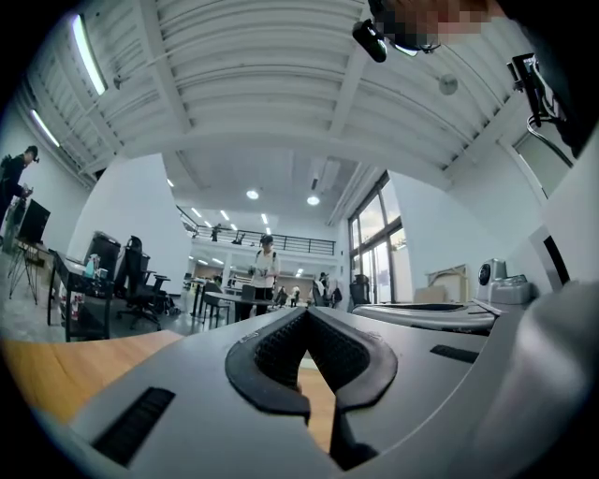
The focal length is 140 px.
How far is point (300, 187) from where the picture was taken in meters?
Somewhere near 5.81 meters.

How far is point (328, 194) from where the picture was taken in meters?
Somewhere near 5.95 meters.

How far is point (285, 193) from where the picture was taken in meters?
Somewhere near 6.18 meters.

